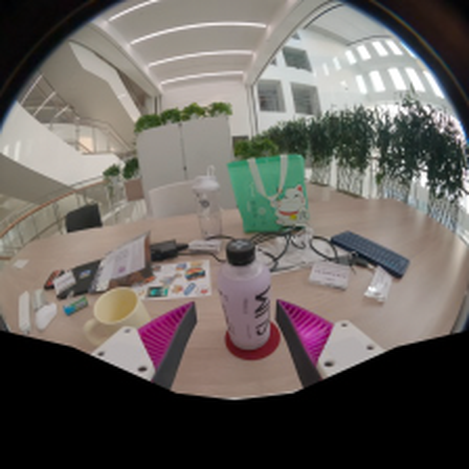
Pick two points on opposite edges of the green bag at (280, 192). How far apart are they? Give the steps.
True span ≈ 23.3 cm
Opposite edges: (236, 198), (305, 190)
Span in pixels = √((305 − 236)² + (198 − 190)²) = 69 px
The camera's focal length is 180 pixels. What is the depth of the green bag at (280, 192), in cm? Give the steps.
Depth = focal length × true span ÷ span in pixels = 180 × 23.3 ÷ 69 = 60.8 cm
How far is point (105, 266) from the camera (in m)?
0.470
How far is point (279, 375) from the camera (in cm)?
18.9
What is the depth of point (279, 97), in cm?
584.8
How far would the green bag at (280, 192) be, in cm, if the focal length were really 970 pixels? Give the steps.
Depth = focal length × true span ÷ span in pixels = 970 × 23.3 ÷ 69 = 327.6 cm
